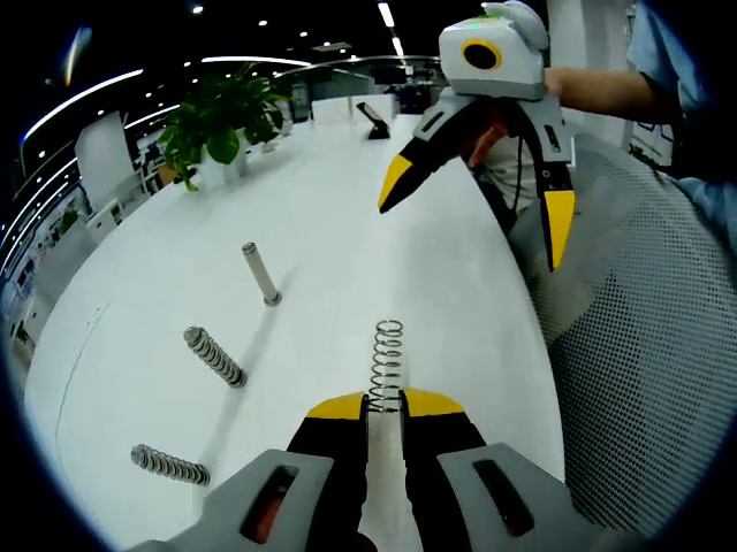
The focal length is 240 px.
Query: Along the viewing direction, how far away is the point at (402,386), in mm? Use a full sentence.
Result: The point at (402,386) sits 143 millimeters from the camera.
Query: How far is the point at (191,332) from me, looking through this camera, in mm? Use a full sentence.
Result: Relative to the camera, the point at (191,332) sits at a depth of 109 millimeters.
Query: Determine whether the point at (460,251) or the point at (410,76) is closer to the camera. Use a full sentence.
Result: The nearer to the camera, of the point at (460,251) and the point at (410,76), is the point at (460,251).
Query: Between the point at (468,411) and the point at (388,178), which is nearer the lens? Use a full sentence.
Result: Of the two, the point at (388,178) and the point at (468,411), the one nearest the camera is the point at (468,411).
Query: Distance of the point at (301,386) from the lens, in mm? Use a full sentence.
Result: The distance from the camera to the point at (301,386) is 145 millimeters.
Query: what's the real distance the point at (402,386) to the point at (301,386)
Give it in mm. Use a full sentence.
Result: The distance separating the point at (402,386) and the point at (301,386) is roughly 67 millimeters.
